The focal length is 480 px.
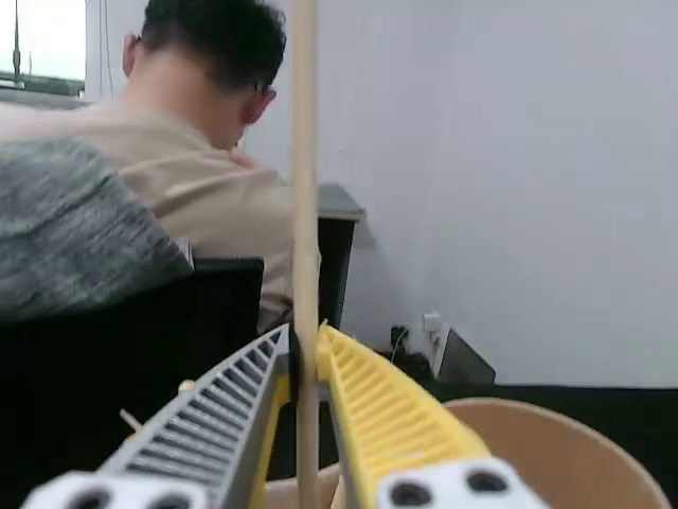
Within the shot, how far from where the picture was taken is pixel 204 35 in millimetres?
527

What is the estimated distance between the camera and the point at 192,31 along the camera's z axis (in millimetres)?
526

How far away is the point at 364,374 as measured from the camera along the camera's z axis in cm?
10.9

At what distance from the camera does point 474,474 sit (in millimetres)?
76

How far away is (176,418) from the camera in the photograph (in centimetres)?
9.1

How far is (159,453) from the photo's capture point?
3.26 inches
